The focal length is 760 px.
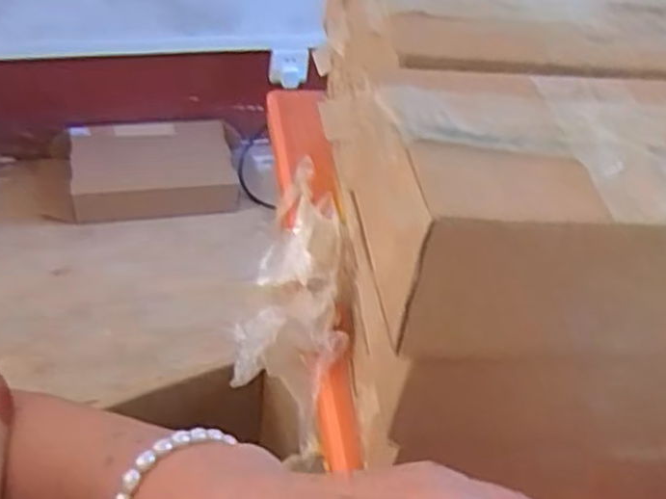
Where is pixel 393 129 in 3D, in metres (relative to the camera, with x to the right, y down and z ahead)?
(0.023, -0.046, 0.290)

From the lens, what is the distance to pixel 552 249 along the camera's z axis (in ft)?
0.884

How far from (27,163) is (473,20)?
4.998 feet

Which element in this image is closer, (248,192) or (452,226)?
(452,226)

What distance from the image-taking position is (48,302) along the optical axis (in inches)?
56.36

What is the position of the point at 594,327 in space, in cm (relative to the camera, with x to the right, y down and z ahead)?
(10.2, 3.0, 29.8)

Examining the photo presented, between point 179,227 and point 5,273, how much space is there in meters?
0.361

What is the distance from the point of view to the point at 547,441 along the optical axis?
14.30 inches

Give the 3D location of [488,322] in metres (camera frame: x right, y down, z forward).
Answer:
(0.059, 0.028, 0.289)

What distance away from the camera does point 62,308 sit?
142.2 centimetres

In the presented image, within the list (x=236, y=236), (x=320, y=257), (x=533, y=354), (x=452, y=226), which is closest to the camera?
(x=452, y=226)

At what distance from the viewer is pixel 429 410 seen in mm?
333

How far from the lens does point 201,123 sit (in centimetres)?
178.1

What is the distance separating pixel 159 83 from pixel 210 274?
1.493ft

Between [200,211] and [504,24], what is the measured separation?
132.8 cm

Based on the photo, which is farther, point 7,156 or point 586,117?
point 7,156

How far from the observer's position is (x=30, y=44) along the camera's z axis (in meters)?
1.539

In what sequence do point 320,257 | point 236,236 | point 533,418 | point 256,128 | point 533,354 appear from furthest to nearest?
point 256,128 → point 236,236 → point 320,257 → point 533,418 → point 533,354

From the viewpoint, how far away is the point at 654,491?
40.2 cm

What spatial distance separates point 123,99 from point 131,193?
218 millimetres

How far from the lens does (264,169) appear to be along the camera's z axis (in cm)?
177.5

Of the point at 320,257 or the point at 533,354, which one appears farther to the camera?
the point at 320,257

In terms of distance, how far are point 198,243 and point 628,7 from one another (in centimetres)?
128.6
